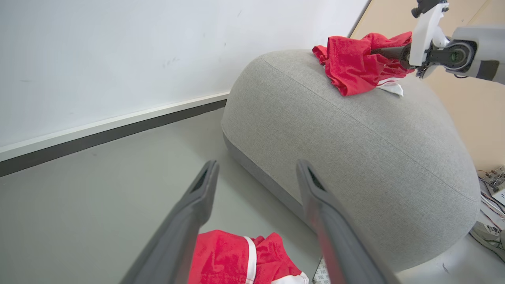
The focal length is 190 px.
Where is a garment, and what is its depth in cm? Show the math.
Position in the image: (356, 68)
Opposite edges: (361, 39), (366, 91)
Span in pixels = √((366 - 361)² + (91 - 39)²) = 52 px
Actual span ≈ 10.2 cm
Distance = focal length × actual span / span in pixels = 190 × 10.2 / 52 = 37.3 cm
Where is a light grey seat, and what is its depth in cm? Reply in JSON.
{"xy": [377, 140], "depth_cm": 33.5}
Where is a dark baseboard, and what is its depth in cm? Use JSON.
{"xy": [60, 148], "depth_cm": 42.5}
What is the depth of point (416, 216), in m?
0.32
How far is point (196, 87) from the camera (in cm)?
64.4
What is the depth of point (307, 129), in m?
0.38
